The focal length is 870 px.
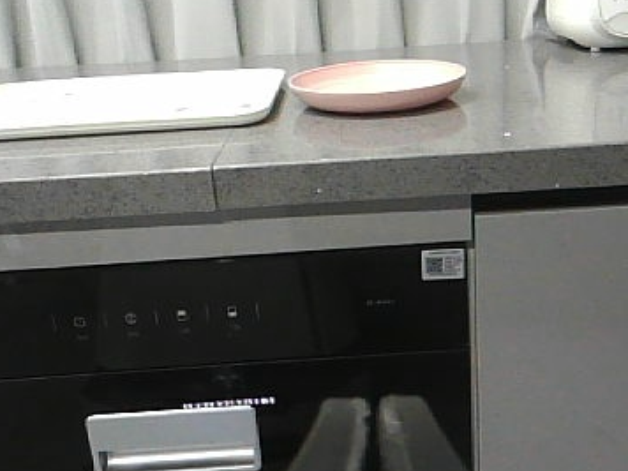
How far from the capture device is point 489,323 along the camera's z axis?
2.698 ft

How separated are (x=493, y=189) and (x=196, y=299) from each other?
293 millimetres

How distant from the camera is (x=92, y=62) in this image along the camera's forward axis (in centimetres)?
141.0

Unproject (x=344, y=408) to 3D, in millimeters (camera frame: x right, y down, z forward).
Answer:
(4, 23, 115)

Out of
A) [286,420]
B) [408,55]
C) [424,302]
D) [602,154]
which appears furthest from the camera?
[408,55]

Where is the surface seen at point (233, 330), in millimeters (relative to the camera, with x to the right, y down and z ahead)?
(-76, 91, 840)

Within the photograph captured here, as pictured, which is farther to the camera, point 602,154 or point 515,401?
point 515,401

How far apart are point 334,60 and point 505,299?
589mm

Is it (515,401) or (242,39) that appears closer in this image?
(515,401)

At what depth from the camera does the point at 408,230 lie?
79.5 centimetres

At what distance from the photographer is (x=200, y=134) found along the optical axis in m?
0.889

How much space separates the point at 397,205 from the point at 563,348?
21.7cm

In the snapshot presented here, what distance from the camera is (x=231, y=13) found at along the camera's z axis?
135.5 centimetres

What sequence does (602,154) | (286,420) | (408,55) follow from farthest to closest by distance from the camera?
(408,55) > (286,420) > (602,154)

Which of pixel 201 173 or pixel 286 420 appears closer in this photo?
pixel 201 173

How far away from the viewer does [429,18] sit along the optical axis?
1.360m

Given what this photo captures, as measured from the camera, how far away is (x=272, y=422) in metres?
0.875

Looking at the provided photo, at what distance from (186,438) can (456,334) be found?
0.289 m

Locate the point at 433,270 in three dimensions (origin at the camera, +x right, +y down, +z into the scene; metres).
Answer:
(0.111, 0.033, 0.808)

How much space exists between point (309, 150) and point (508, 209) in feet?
0.618

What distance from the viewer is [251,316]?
2.736ft

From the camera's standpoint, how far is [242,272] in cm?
81.8

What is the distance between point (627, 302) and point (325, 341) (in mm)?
287
